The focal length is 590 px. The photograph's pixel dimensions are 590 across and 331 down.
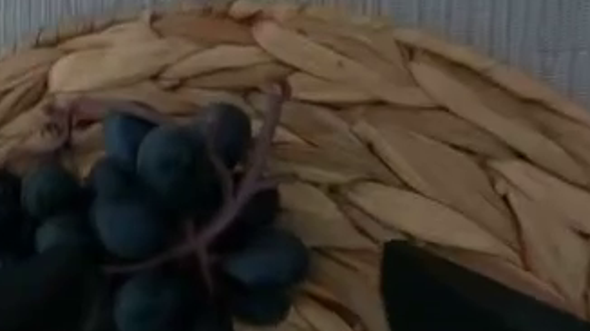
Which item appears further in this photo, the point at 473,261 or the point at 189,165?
the point at 473,261

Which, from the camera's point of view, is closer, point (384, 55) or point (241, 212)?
point (241, 212)

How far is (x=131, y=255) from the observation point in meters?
0.13

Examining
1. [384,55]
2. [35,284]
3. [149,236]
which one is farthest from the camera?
[384,55]

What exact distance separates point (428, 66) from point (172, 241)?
86mm

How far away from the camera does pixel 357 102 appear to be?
0.17 metres

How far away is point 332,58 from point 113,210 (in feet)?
0.25

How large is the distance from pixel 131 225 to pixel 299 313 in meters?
0.07

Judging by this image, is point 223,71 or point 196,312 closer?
point 196,312

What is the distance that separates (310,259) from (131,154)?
0.212 feet

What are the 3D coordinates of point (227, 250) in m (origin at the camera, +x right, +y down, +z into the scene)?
(-0.017, 0.021, 0.142)

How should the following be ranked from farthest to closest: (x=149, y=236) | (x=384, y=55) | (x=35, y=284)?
(x=384, y=55), (x=149, y=236), (x=35, y=284)

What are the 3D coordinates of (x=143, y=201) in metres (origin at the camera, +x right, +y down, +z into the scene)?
(-0.035, 0.009, 0.133)

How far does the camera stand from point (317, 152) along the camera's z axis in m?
0.17

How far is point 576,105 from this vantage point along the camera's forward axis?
0.560ft

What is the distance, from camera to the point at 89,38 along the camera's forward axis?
18.0 cm

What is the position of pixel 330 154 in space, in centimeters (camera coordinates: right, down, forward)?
(0.9, -0.3, 17.3)

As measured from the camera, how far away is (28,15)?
0.19 m

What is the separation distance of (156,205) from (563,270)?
0.11m

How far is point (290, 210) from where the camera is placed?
0.576 ft

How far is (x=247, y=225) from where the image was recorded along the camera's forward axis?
14.8cm

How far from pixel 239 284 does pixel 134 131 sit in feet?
0.15

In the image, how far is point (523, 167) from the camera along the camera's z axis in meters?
0.17
